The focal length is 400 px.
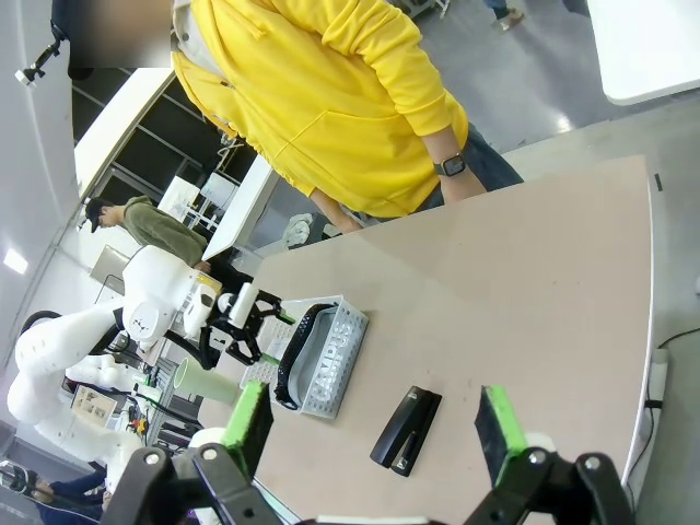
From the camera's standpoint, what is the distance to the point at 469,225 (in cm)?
62.5

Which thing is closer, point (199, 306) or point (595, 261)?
point (595, 261)

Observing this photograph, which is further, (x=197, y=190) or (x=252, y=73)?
(x=197, y=190)

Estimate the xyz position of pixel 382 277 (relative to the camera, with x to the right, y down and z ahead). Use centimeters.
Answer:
(5.9, 1.5, 75.3)

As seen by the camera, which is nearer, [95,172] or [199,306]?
[199,306]

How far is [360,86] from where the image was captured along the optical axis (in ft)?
2.16

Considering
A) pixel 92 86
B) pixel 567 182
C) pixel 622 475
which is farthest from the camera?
pixel 92 86

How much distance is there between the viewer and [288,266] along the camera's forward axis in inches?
45.41

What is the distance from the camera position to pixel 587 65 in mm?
1660

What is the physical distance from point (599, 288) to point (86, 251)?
576.1 centimetres

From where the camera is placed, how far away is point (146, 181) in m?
4.43

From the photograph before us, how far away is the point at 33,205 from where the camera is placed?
3.09m

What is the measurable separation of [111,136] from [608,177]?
5.08m

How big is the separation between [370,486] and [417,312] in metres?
0.28

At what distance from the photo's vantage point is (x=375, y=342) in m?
0.67

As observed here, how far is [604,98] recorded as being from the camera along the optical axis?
149.6 cm

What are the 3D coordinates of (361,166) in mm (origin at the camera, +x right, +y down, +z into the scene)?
(20, -205, 775)

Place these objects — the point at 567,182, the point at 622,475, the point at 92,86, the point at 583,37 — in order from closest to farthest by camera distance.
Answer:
the point at 622,475 < the point at 567,182 < the point at 583,37 < the point at 92,86

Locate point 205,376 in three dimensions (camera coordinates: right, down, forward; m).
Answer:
(-0.389, 0.285, 0.983)

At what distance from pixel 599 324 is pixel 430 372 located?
24.7 cm

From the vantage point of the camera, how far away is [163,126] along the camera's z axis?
4.41 metres

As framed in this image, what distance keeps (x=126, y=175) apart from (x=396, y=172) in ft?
15.19

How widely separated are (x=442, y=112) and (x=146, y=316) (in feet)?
2.10
